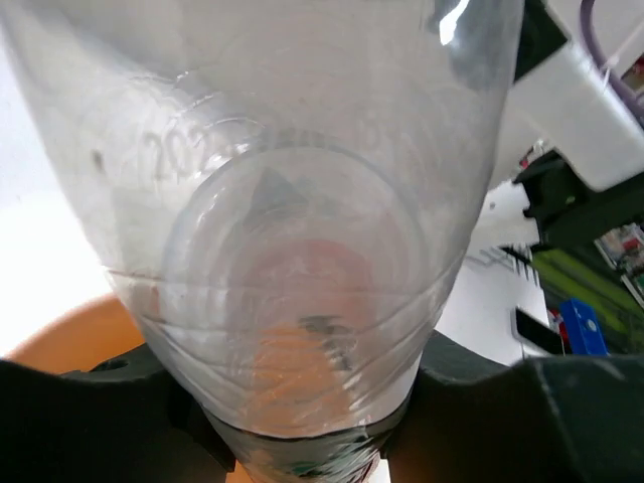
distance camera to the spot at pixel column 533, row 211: 414 mm.
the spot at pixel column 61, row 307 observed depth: 437 mm.
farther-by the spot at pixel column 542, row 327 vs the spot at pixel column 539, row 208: 447 mm.
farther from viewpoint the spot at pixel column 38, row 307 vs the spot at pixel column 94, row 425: The spot at pixel column 38, row 307.
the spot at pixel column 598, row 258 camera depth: 3131 mm.
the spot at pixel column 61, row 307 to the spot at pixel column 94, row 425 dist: 495 mm.
